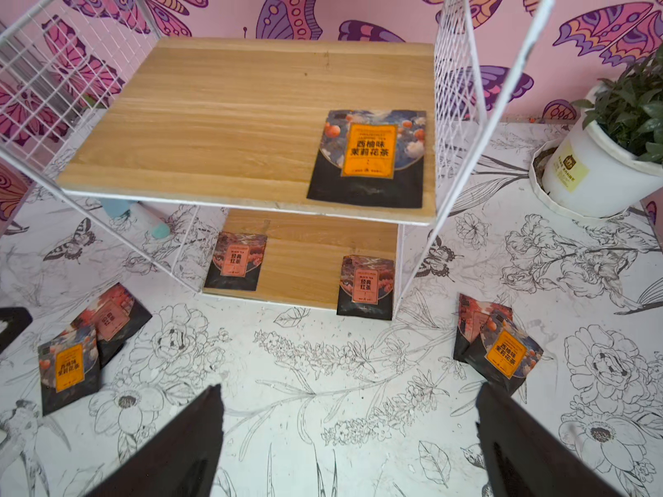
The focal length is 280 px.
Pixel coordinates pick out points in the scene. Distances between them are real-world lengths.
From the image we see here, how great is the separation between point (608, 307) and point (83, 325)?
772 mm

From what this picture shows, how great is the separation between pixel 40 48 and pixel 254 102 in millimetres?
645

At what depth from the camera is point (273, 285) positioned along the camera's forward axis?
0.432 m

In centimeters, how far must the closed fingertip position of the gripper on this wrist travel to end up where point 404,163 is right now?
15.6

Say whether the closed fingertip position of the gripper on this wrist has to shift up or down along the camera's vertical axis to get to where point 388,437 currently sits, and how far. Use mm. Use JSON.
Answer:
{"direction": "down", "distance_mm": 172}

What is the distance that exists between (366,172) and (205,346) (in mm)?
350

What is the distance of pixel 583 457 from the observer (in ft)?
1.048

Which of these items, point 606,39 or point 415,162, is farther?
point 606,39

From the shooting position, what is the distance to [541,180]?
1.552ft

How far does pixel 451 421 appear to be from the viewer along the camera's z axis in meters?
0.348

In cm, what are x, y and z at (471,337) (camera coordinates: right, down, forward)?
(19.8, 11.7, 38.1)

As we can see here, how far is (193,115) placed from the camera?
250 millimetres

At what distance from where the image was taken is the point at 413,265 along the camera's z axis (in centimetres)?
43.9

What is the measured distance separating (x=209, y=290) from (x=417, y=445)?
1.145 ft

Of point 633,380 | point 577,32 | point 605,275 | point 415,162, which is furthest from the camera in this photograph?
point 577,32

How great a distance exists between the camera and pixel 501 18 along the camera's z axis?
1.423 ft

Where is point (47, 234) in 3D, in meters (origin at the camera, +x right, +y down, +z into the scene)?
(-0.490, -0.023, 0.522)

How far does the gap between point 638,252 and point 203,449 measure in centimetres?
62.2

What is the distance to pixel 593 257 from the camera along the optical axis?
16.37 inches

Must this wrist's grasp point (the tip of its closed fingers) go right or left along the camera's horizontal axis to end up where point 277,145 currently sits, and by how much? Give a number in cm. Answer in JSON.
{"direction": "left", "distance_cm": 4.9}

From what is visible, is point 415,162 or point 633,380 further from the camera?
point 633,380

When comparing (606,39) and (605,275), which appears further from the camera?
(606,39)

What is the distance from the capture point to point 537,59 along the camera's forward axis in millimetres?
475

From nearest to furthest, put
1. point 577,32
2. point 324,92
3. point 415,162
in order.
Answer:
point 415,162, point 324,92, point 577,32

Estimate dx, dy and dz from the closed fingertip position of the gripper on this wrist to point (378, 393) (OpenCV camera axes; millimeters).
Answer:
(56, 130, 275)

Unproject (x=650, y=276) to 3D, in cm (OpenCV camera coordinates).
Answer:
(48.9, 4.1, 39.5)

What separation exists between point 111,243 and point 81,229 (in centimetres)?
6.9
